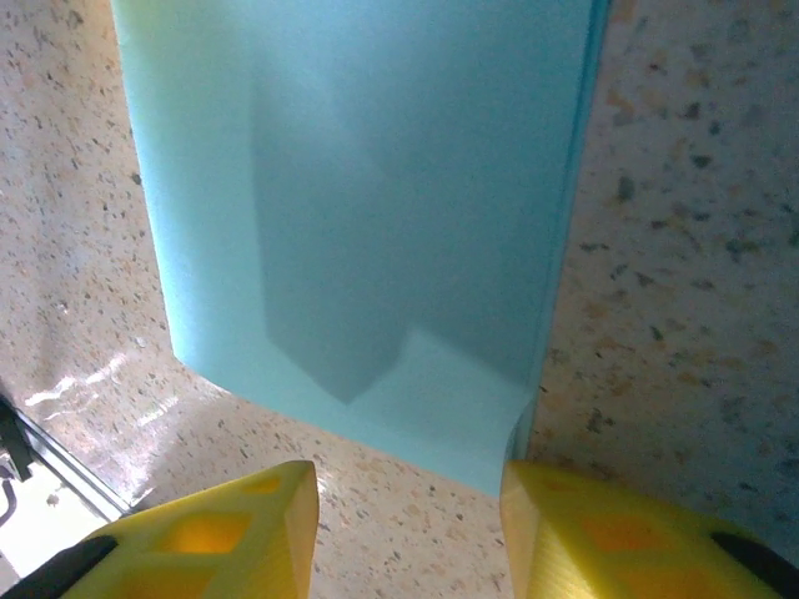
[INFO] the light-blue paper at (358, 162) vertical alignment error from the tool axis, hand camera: Up 5.7 cm
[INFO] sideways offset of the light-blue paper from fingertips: Left 0.9 cm
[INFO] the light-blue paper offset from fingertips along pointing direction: 1.9 cm
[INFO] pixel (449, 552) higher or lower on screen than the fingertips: Lower
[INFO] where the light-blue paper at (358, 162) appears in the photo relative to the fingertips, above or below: Above
